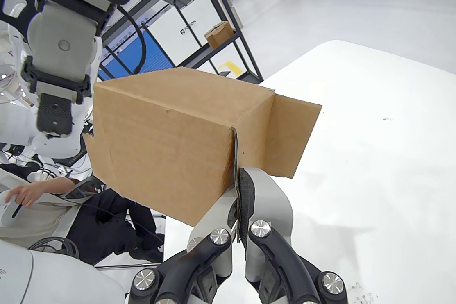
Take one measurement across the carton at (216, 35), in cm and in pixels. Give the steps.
Real size ≈ 16.3 cm
Opposite edges: (208, 42), (230, 25)
Apparent size = sqrt((230 - 208)^2 + (42 - 25)^2) = 28 px
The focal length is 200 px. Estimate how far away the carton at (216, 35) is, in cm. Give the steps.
Depth = focal length * real size / apparent size = 200 * 16.3 / 28 = 116.4 cm
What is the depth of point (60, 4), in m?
0.128
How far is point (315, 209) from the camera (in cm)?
28.1
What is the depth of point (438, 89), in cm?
28.6
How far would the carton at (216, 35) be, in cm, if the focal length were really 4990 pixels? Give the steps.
Depth = focal length * real size / apparent size = 4990 * 16.3 / 28 = 2904.9 cm
